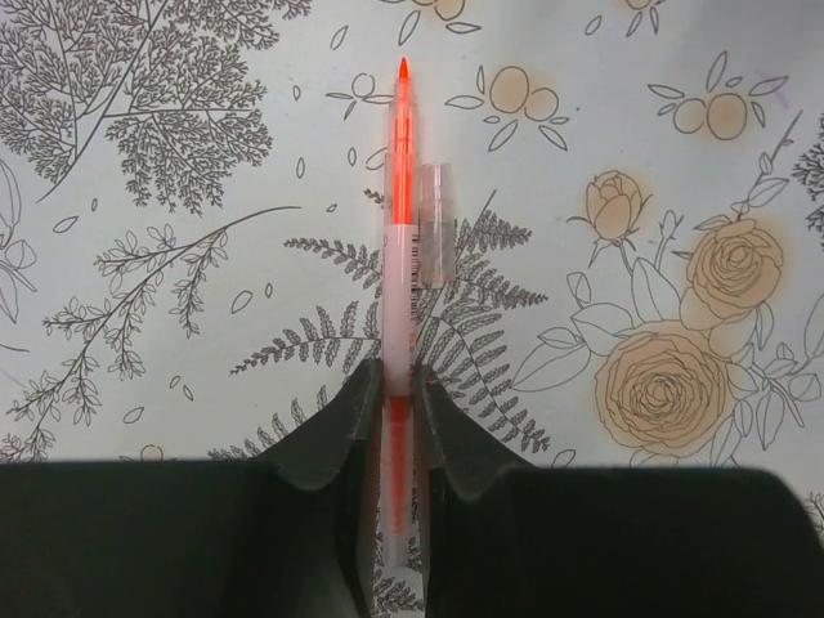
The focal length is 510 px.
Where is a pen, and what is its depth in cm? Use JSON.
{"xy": [399, 211], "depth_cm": 13.9}
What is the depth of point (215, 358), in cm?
15.6
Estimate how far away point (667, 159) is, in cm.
14.2
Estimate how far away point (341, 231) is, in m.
0.149
